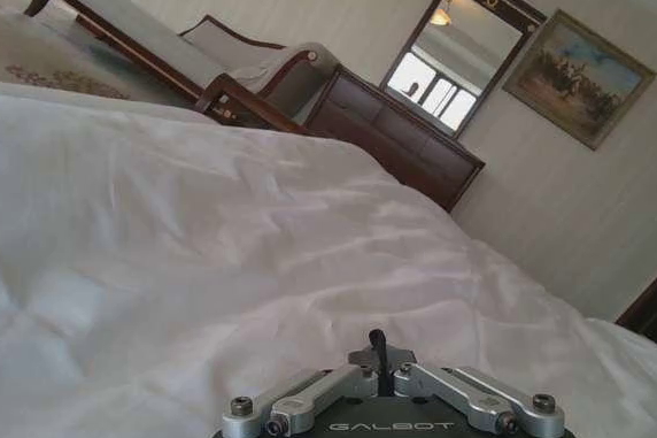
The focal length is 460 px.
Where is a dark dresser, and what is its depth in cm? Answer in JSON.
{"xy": [353, 113], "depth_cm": 296.6}
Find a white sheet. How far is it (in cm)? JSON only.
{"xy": [174, 264], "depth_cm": 31.2}
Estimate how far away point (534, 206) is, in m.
3.349
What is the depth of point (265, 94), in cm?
277.9
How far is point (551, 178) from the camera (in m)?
3.287
